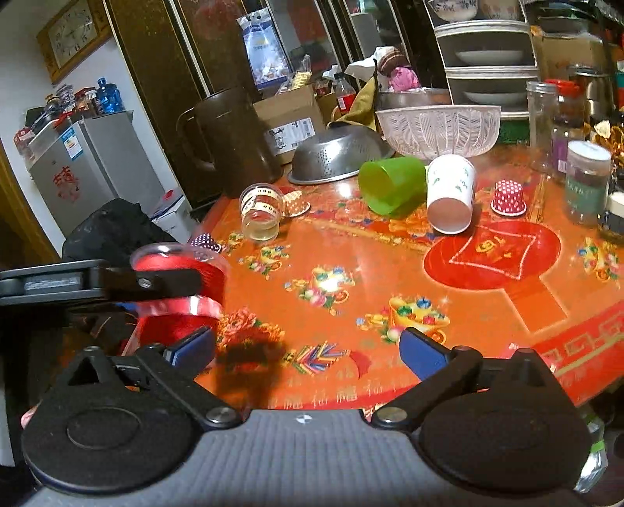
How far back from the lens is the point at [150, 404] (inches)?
2.1 in, roughly.

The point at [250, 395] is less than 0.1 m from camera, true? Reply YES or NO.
NO

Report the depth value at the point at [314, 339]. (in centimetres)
25.5 cm.

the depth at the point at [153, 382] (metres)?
Depth: 0.068 m.

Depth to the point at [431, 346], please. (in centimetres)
Close to 10.0 cm.

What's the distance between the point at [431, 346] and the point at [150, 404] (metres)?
Roughly 0.095 m in a straight line.

